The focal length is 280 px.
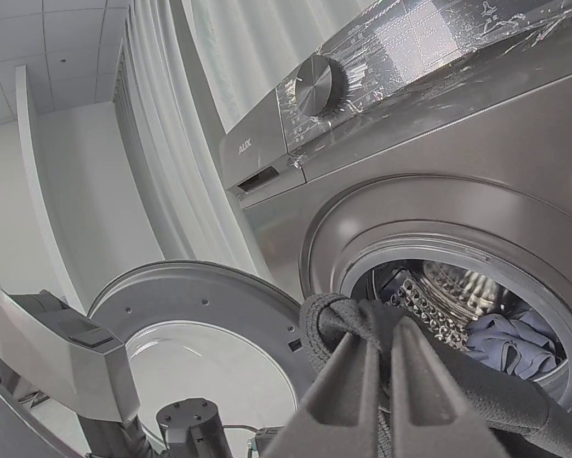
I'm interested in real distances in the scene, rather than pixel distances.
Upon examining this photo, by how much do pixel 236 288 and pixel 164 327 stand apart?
0.143 m

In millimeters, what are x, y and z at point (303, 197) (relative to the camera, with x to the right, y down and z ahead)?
(21, -38, 345)

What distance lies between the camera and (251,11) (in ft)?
3.425

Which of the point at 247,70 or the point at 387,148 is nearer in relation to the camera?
the point at 387,148

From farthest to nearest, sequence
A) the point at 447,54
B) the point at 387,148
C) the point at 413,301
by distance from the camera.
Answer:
the point at 413,301
the point at 387,148
the point at 447,54

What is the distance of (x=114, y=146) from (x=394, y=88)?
13.326 ft

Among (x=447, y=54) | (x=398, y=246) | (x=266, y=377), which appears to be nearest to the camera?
(x=447, y=54)

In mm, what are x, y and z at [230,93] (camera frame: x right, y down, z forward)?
(-298, -642, 1331)

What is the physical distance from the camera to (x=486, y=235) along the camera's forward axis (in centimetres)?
19.8

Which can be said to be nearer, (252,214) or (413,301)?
(252,214)

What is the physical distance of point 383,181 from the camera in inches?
10.02

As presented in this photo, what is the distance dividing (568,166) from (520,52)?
0.270 ft

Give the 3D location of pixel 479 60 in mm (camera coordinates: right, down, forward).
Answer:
(119, -106, 130)

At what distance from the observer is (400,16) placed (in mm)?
163

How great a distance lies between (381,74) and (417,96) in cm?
3.6

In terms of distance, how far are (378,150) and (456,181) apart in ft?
0.238

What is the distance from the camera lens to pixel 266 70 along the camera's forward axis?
1107mm

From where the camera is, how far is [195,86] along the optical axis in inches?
63.44

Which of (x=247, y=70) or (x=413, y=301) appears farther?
(x=247, y=70)

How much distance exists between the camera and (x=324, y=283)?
410 millimetres

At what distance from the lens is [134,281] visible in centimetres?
43.6

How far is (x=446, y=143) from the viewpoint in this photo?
7.08 inches

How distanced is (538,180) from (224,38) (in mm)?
1438
